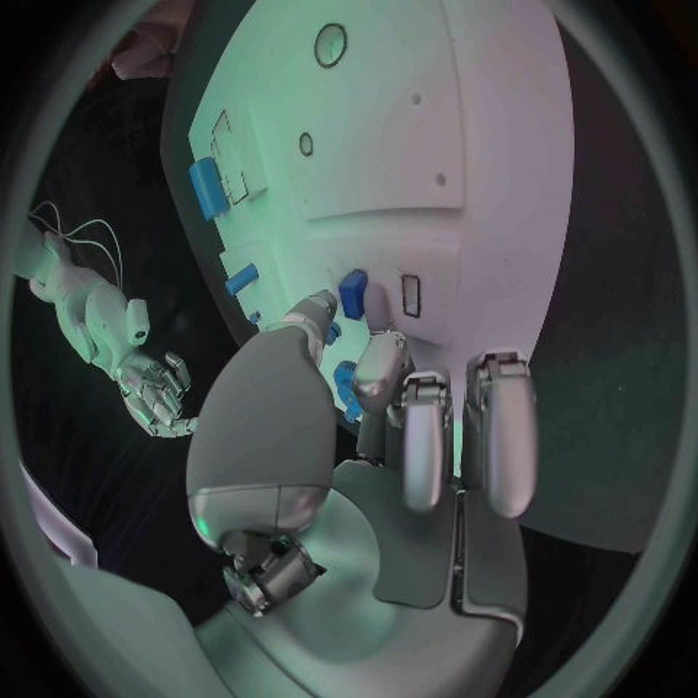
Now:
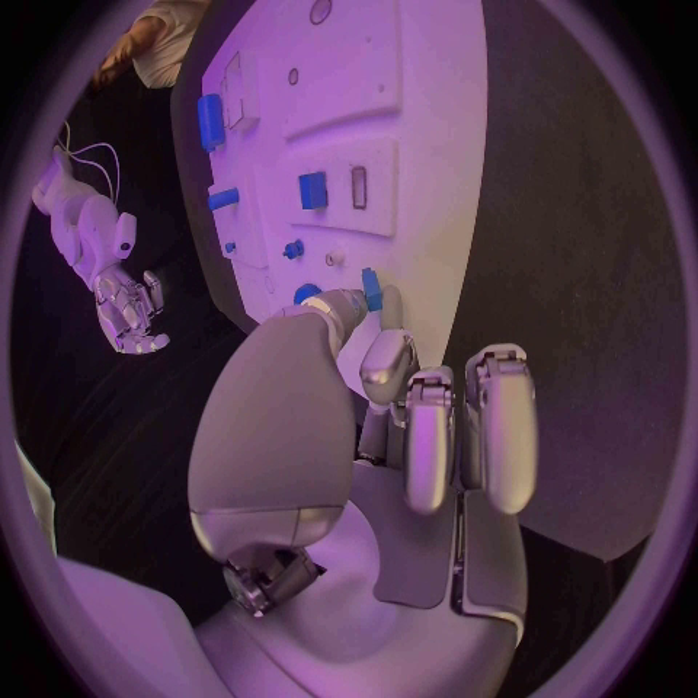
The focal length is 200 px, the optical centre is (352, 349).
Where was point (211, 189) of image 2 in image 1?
[225, 262]
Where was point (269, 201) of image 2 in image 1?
[295, 281]
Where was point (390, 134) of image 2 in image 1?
[448, 235]
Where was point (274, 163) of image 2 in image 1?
[295, 244]
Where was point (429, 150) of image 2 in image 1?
[496, 262]
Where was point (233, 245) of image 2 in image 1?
[257, 314]
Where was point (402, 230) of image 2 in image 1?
[459, 337]
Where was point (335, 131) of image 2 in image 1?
[373, 220]
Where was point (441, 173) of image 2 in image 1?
[507, 288]
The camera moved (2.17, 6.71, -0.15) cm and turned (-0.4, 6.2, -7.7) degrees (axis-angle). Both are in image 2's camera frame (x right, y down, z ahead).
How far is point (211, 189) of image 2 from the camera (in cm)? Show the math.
Same point in image 1: (225, 262)
Lens distortion: too large to triangulate
Depth by eye ≈ 23.4 cm
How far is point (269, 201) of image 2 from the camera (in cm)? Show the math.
Same point in image 1: (295, 281)
Lens distortion: too large to triangulate
Depth by eye ≈ 18.9 cm
